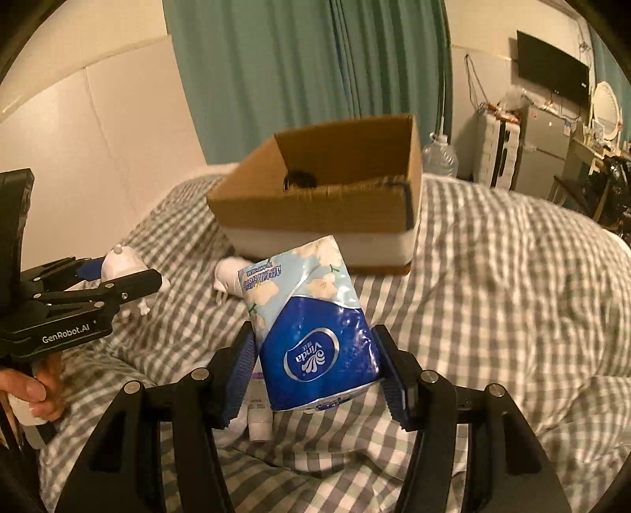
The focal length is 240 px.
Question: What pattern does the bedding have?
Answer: A checked gingham pattern

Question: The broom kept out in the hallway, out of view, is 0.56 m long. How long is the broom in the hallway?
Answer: 0.56 m

Question: Is the spot at pixel [305, 322] nearer to the camera than the bed seen at [493, 284], or the other way round? Answer in a sentence.
Answer: Between the bed seen at [493, 284] and the spot at pixel [305, 322], the one that comes first in depth is the spot at pixel [305, 322].

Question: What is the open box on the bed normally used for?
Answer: Storing or shipping things

Question: distance the tissue pack seen at [312, 328] and the bed seen at [493, 284]
In centimeters, please. A rough figure will do. Answer in a sentence.
Answer: The real-world distance between the tissue pack seen at [312, 328] and the bed seen at [493, 284] is approximately 20 cm.

Question: depth of the tissue pack seen at [312, 328]
In centimeters, please. A rough figure will do. Answer in a sentence.
Answer: The range from the camera to the tissue pack seen at [312, 328] is 10 cm.

Question: What's the depth of the spot at pixel [219, 281] in this frame in centimeters? A rough figure will do. Answer in a sentence.
Answer: The spot at pixel [219, 281] lies at roughly 27 cm from the camera.

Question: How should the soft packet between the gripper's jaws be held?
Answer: Gently, without squeezing it hard

